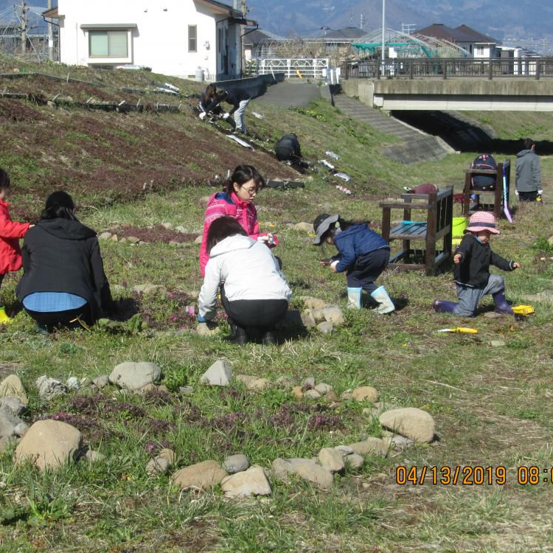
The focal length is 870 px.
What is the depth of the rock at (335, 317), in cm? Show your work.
Edge pixels: (322, 316), (344, 316)
True size ≈ 20.1 cm
Apparent size = 344 − 322 = 22 px
Depth = focal length × true size ÷ apparent size = 870 × 20.1 ÷ 22 = 794.9 cm
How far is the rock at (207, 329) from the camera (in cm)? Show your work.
Edge pixels: (195, 329), (219, 331)
True size ≈ 21.7 cm
Apparent size = √((219 − 195)² + (331 − 329)²) = 24 px
Depth = focal length × true size ÷ apparent size = 870 × 21.7 ÷ 24 = 786.6 cm
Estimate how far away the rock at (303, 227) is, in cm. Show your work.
Edge pixels: (292, 225), (313, 231)
True size ≈ 37.3 cm
Apparent size = √((313 − 292)² + (231 − 225)²) = 22 px
Depth = focal length × true size ÷ apparent size = 870 × 37.3 ÷ 22 = 1475.0 cm
